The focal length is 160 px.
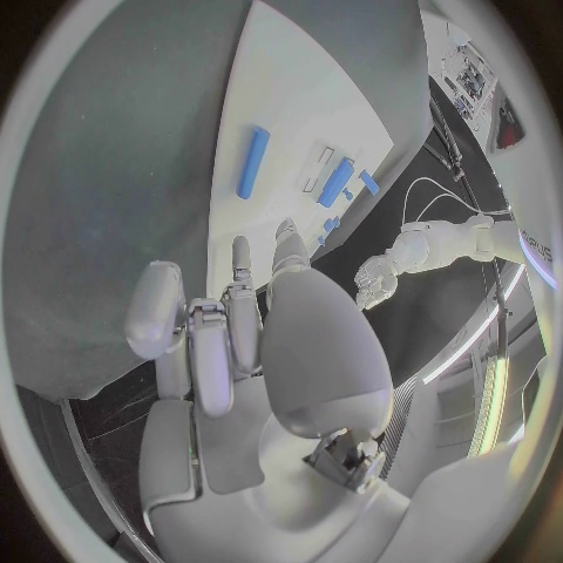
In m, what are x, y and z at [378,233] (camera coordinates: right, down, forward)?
(0.540, -0.200, 0.723)

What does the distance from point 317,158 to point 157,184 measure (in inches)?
6.24

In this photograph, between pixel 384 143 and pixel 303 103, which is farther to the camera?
pixel 384 143

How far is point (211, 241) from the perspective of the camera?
167mm

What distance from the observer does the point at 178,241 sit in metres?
0.139

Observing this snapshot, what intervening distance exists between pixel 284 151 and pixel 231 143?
0.188ft

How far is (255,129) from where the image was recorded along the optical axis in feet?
0.300

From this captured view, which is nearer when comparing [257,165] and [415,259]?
[257,165]

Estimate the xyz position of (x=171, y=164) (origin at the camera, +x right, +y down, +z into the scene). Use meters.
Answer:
(-0.072, -0.064, 0.085)

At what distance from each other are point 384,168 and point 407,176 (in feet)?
1.181

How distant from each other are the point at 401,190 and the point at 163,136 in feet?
2.796

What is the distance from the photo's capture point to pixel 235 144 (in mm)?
101

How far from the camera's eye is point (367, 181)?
0.248 m

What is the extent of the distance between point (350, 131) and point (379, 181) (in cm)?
33.9

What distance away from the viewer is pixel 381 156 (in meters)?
0.266

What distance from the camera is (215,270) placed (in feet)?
0.710

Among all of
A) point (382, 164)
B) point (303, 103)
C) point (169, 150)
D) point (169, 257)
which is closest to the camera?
point (169, 150)

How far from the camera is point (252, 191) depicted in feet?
0.496

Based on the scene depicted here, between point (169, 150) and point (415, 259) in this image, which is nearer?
point (169, 150)

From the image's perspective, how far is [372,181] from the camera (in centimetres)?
24.4

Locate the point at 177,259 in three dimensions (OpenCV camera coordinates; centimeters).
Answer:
(-10.8, -1.9, 15.5)

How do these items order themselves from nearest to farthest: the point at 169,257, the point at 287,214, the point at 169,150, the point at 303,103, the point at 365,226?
1. the point at 169,150
2. the point at 303,103
3. the point at 169,257
4. the point at 287,214
5. the point at 365,226

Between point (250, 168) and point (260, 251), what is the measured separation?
15.8 cm
